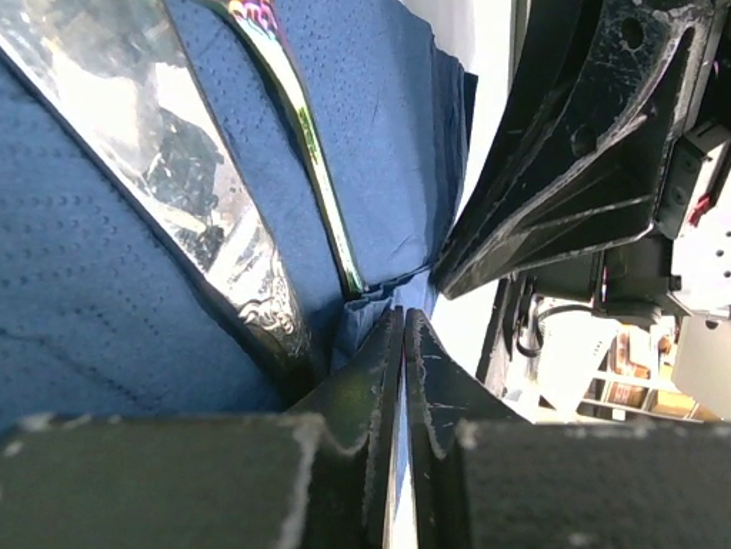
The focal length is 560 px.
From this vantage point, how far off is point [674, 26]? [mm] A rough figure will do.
118mm
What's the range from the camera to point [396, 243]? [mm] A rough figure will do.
160mm
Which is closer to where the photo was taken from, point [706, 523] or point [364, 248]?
Point [706, 523]
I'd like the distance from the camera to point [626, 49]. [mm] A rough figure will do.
132mm
